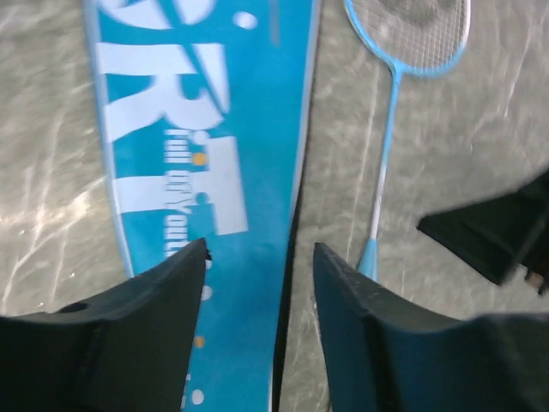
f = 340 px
How far off is point (50, 309) from whoever took this picture? Give it in centimetres.
26
I want to know how far point (522, 99) is from the camera. Give it in centimetres.
48
Point (266, 96) is how far from the camera? Give it in centimetres.
30
